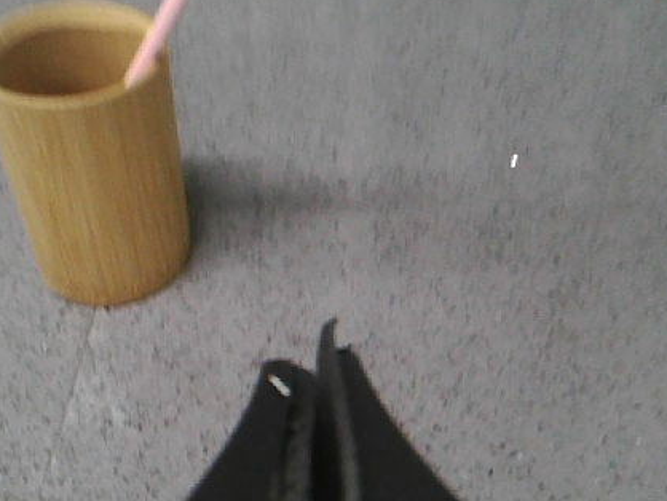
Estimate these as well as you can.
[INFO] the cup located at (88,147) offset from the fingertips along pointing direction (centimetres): 21.4
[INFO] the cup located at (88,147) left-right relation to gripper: left
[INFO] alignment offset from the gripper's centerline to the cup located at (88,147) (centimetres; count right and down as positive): -9.1, 2.2
